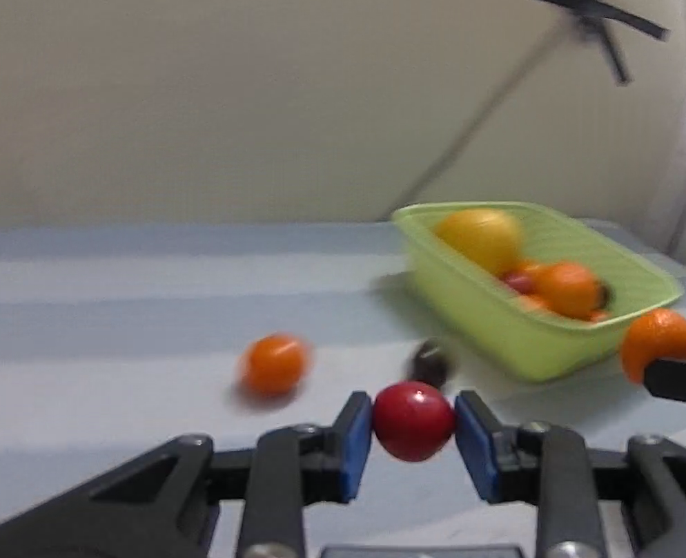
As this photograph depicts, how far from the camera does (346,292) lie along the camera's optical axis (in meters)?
0.358

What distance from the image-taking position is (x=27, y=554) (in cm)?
5.3

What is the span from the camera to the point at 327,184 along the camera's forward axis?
46.4cm

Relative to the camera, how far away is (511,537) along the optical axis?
19.5cm

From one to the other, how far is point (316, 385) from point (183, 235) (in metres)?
0.200

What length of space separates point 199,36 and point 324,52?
104 mm

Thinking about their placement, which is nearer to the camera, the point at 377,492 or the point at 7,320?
the point at 377,492

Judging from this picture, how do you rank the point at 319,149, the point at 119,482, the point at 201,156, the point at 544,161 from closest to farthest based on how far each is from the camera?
the point at 119,482 → the point at 201,156 → the point at 319,149 → the point at 544,161

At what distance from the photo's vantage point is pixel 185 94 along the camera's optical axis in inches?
14.75

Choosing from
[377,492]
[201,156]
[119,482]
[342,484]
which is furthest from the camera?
[201,156]

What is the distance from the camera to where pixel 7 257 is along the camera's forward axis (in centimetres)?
32.3

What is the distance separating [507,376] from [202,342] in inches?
7.12

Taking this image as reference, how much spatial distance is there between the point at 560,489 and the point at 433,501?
0.150m

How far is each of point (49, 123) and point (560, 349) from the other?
39.6 cm

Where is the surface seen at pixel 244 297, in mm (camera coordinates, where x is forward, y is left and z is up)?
(331, 64, -12)

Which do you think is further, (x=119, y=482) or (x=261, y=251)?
(x=261, y=251)

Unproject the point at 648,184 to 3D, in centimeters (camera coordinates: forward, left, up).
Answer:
(63.7, -43.4, 14.0)

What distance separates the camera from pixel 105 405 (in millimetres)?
227

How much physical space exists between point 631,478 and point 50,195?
0.425 meters

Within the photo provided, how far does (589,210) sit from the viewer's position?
2.020 ft

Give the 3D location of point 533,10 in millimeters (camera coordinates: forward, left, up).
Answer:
(432, -179, 268)

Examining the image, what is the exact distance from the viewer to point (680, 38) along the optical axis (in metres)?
0.510

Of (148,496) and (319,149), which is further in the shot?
(319,149)
